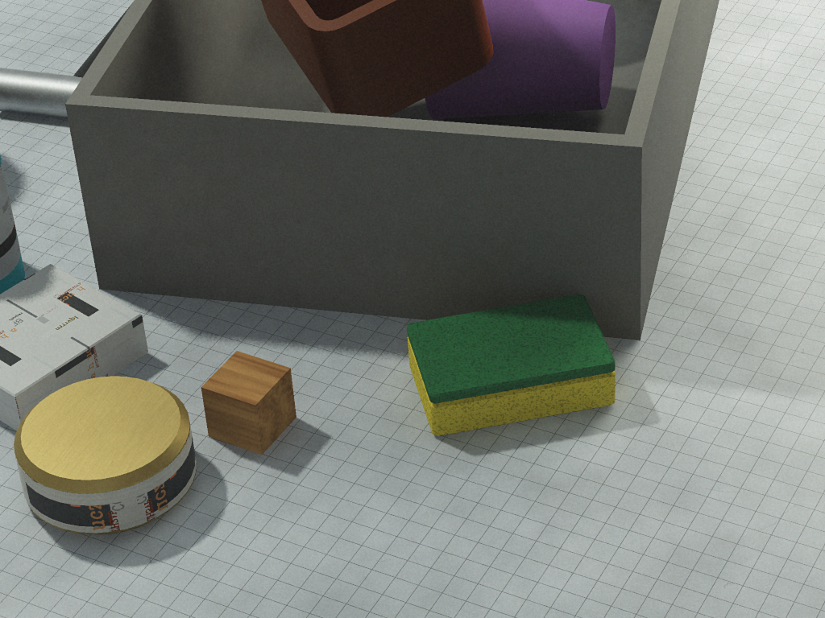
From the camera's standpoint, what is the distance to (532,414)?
41.62 inches

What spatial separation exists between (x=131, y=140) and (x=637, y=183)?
0.867 ft

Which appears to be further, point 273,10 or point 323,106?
point 323,106

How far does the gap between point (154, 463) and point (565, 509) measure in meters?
0.196

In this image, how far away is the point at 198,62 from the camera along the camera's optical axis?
4.169ft

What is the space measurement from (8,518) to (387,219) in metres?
0.246

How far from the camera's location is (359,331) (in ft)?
3.698

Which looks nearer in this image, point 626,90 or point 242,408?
point 242,408

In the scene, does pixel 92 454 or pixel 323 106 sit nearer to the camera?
pixel 92 454

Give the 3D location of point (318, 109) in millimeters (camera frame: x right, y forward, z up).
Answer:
(-58, 1302, 122)

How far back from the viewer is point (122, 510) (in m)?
1.000

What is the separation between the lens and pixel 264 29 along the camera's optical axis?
1.385 meters

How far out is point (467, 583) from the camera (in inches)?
38.27

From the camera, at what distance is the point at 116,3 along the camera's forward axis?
1.431m

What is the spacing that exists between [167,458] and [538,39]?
1.196ft

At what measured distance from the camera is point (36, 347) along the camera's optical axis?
1089 millimetres

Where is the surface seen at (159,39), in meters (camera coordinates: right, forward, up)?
(-0.143, 1.200, 0.152)
